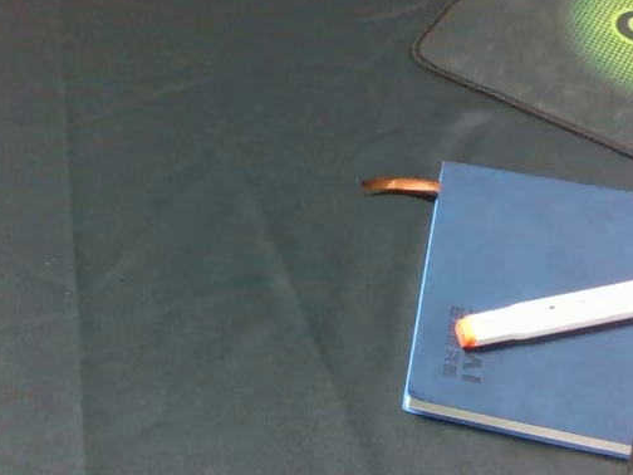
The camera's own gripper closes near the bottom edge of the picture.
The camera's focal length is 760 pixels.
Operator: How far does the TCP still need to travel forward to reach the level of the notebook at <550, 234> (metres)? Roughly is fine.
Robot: 0.28 metres
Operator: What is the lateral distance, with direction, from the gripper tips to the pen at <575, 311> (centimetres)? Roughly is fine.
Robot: Right: 14 centimetres
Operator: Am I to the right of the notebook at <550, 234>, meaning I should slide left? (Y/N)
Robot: N
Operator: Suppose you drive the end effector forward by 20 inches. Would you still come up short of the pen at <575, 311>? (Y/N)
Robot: N
